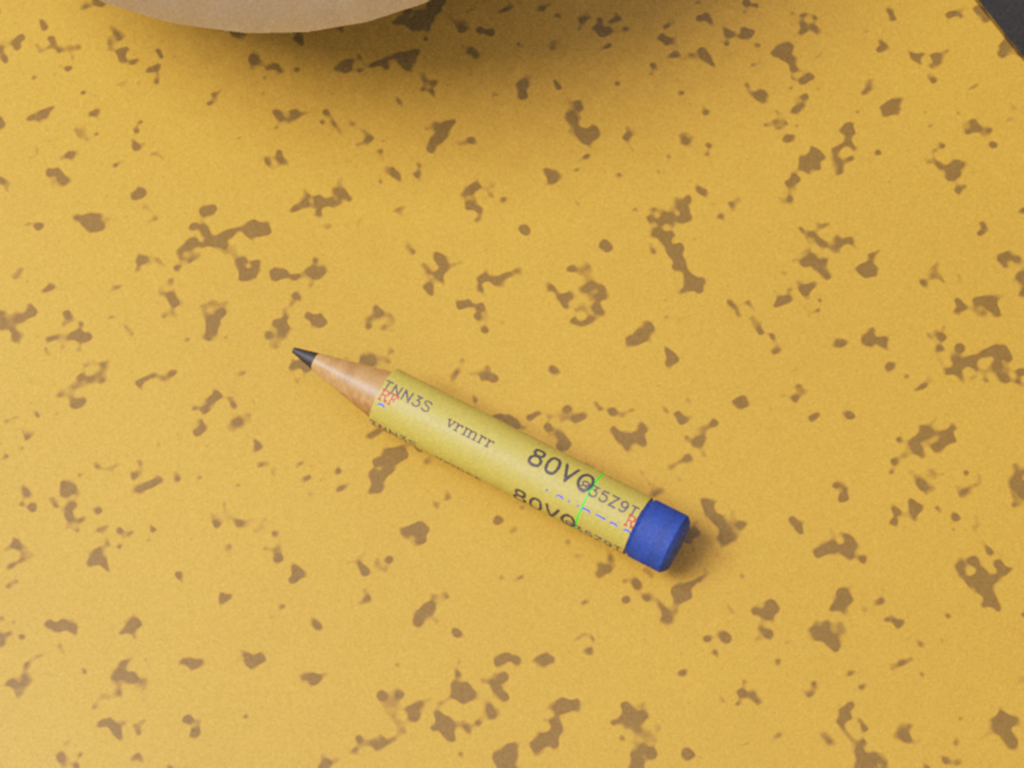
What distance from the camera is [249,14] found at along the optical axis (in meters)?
0.500

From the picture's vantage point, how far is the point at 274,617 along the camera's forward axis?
1.644 ft

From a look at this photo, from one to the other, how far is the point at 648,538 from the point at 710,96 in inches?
4.89

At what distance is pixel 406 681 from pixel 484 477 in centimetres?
4.9

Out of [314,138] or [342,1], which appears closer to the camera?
[342,1]

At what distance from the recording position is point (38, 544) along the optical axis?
1.668ft

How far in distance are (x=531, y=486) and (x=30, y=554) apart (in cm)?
11.3

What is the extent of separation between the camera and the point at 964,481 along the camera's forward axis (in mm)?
515

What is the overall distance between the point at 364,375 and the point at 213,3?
0.089 meters

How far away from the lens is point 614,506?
49.7cm

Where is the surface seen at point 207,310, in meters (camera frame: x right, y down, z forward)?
(-0.072, -0.017, 0.533)

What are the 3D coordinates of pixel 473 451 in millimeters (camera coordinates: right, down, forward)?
(-9, 15, 504)

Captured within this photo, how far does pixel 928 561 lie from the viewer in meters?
0.507

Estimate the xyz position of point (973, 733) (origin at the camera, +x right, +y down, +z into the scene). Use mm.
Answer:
(100, 76, 490)

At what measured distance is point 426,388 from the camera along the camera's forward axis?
0.511 m

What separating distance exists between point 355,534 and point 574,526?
50 millimetres

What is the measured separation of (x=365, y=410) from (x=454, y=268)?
0.151ft

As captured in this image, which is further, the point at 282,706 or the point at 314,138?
the point at 314,138

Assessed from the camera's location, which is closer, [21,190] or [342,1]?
[342,1]

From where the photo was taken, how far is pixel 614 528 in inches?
19.57

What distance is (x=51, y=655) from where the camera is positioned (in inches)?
19.58
